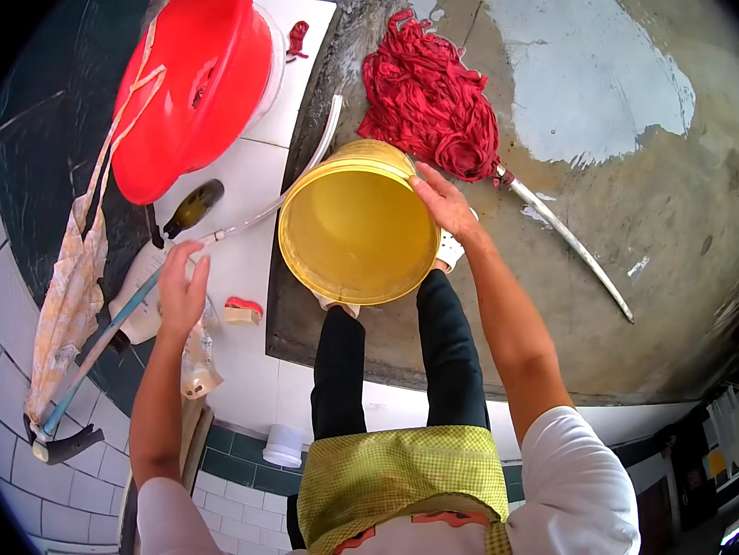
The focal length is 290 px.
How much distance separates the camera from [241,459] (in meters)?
1.441

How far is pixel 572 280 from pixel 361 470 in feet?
2.712

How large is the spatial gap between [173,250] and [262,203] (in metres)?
0.319

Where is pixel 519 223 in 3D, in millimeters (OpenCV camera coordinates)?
(390, -144, 661)

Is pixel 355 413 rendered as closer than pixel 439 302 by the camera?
Yes

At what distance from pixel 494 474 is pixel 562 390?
21.6 cm

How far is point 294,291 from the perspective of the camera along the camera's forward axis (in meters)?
0.871

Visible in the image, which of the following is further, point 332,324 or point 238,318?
point 238,318

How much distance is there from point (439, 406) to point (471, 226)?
30.3 cm

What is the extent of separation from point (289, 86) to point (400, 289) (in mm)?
463

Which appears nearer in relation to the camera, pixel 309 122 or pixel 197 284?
pixel 197 284

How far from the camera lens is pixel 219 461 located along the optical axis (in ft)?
4.541

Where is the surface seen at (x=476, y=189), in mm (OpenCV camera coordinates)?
(249, -211, 618)

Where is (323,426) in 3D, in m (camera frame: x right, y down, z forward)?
(-0.090, 0.278, 0.478)

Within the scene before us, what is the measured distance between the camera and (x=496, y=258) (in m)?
0.337

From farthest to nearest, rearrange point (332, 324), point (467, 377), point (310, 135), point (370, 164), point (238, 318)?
1. point (238, 318)
2. point (332, 324)
3. point (310, 135)
4. point (467, 377)
5. point (370, 164)

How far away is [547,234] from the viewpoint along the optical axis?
0.666 m

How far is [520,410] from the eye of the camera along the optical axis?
0.246m

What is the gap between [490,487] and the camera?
32.1 centimetres

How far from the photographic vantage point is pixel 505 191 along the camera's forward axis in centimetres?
60.8

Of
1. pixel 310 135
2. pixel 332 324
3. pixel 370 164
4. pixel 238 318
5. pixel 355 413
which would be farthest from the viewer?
pixel 238 318

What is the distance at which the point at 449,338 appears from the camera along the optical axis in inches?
20.13

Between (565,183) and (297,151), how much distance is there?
0.655 metres
